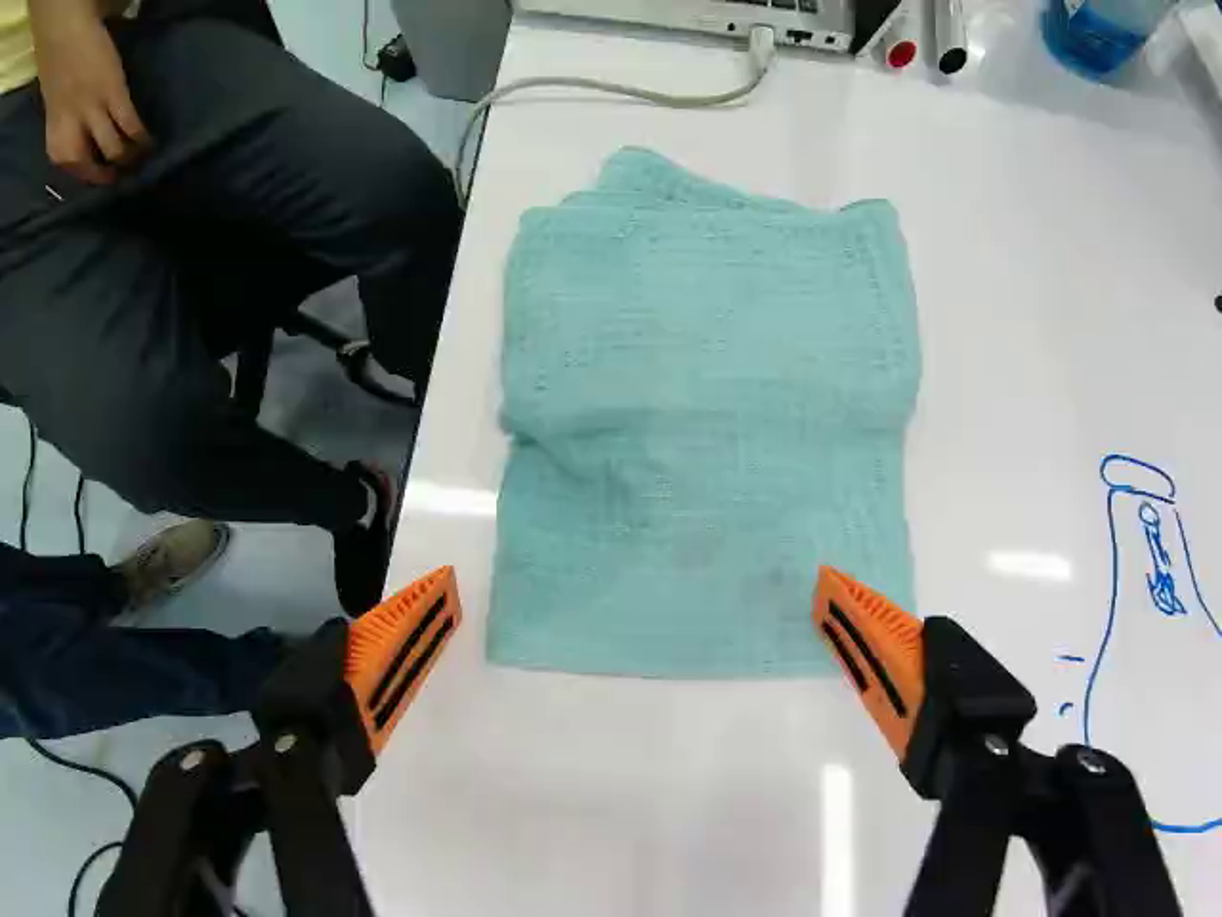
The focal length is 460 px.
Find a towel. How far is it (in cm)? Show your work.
Pixel: (707, 383)
Endpoints: (500, 405), (908, 425)
Size in the image = sqrt((908 - 500)^2 + (425 - 405)^2) = 408 px
Physical size ≈ 17.9 cm
Depth = focal length * physical size / size in the image = 460 * 17.9 / 408 = 20.2 cm
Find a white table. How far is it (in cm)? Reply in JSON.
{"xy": [1070, 365], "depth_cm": 23.9}
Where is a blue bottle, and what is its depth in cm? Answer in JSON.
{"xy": [1098, 29], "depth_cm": 28.7}
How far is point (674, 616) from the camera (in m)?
0.175
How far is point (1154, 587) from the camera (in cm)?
20.7
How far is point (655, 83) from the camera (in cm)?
27.5
